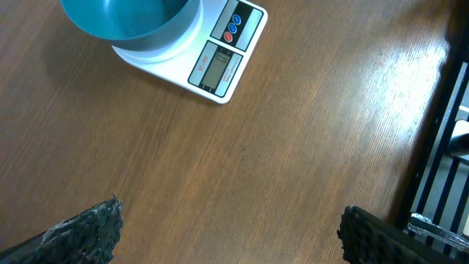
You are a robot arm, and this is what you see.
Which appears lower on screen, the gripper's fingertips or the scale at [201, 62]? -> The gripper's fingertips
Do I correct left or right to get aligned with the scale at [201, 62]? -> Left
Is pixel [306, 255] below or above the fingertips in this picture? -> Below
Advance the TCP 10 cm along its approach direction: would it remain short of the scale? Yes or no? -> Yes
